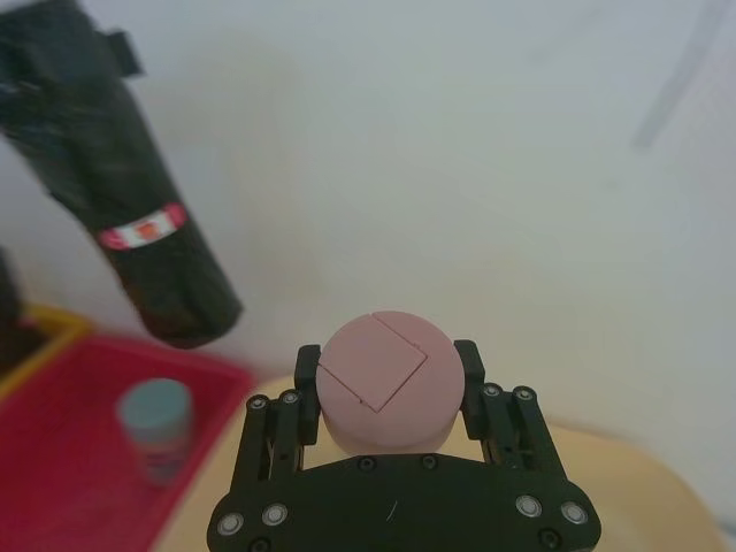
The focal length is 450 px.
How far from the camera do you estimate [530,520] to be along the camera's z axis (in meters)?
0.099

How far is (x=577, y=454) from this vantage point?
0.375 meters

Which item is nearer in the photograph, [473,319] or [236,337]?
[473,319]

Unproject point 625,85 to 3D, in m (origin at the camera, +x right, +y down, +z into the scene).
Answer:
(0.143, -0.107, 0.251)

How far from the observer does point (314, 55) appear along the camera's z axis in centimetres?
28.3

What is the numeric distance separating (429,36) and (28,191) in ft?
1.192

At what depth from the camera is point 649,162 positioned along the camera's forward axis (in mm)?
270

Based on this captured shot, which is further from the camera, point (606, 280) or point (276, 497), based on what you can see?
point (606, 280)

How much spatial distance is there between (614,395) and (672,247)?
134 millimetres

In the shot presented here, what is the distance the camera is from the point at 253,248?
0.371m

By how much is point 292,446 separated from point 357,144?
0.223 m

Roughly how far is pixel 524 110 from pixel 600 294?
0.143 m

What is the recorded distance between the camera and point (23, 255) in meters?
0.432

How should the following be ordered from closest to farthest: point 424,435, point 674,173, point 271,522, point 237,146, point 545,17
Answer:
point 271,522
point 424,435
point 545,17
point 674,173
point 237,146

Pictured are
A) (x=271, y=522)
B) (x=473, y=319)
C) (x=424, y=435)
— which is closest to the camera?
(x=271, y=522)

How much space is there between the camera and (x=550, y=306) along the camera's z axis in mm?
336

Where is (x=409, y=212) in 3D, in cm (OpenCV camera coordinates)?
(2.8, -4.6, 32.4)

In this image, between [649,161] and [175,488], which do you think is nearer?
[649,161]

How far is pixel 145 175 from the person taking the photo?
7.51 inches

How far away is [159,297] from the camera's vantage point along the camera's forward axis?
217mm

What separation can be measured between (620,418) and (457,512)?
334 millimetres

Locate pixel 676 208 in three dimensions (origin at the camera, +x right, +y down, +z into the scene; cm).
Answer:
(19.0, -4.2, 27.8)

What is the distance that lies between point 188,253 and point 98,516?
27.4 cm
